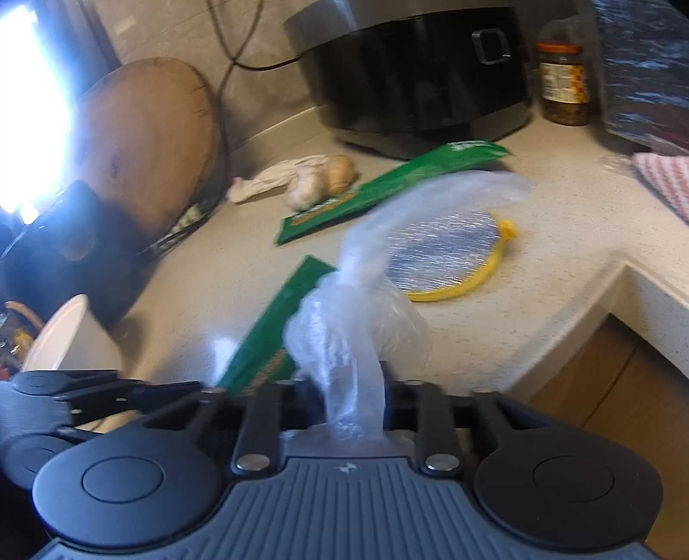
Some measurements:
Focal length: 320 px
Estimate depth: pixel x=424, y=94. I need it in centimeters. 28.6 cm
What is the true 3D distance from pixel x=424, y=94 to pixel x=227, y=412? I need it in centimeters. 33.8 cm
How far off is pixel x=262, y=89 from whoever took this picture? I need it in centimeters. 52.6 cm
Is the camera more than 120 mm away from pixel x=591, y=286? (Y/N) Y
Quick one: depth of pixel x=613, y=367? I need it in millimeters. 226 mm
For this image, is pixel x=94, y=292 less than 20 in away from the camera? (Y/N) Y
